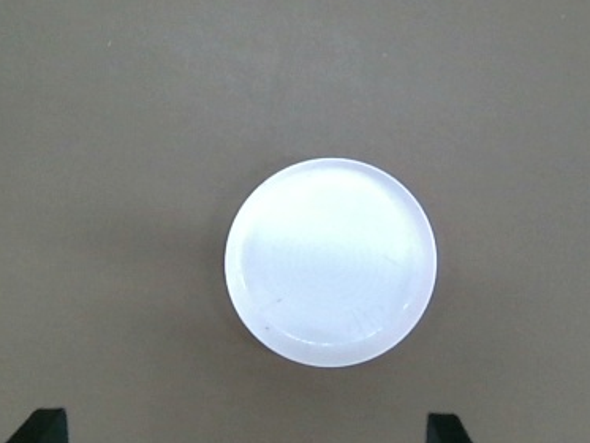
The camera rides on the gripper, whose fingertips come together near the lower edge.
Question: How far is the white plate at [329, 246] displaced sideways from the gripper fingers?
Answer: Right by 4.7 centimeters.

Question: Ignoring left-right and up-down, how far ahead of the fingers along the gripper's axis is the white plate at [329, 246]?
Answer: 38.4 centimeters.

